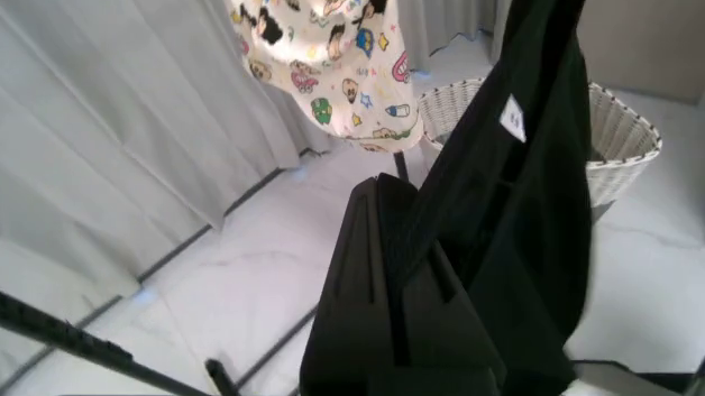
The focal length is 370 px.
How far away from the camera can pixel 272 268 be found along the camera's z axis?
1.247m

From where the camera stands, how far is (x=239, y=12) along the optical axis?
2.003ft

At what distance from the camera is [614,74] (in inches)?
54.14

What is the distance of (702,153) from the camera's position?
1.136m

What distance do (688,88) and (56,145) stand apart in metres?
2.012

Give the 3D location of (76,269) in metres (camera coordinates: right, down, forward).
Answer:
(-0.892, 0.233, 1.151)

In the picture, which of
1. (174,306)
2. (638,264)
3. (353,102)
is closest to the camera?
(353,102)

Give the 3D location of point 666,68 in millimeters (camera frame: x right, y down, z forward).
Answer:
(1082, -446, 1260)

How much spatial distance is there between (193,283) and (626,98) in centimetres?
173.1

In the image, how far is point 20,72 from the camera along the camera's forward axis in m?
0.885

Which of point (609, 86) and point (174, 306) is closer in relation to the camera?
point (174, 306)

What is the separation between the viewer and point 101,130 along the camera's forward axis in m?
1.065

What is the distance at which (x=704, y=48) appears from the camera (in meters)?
1.166

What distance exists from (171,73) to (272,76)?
63.2cm

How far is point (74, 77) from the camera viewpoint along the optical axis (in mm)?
962

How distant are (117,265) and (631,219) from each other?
1.643 meters

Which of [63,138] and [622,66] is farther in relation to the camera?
[622,66]

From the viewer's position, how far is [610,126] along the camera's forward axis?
794 millimetres

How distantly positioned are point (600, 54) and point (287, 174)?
1.295 meters

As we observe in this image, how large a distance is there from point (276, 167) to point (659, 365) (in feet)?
4.400

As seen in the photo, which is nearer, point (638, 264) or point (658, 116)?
point (638, 264)

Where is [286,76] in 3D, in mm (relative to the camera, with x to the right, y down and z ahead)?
(-119, -219, 656)

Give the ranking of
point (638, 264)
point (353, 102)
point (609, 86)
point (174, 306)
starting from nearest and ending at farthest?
1. point (353, 102)
2. point (638, 264)
3. point (174, 306)
4. point (609, 86)
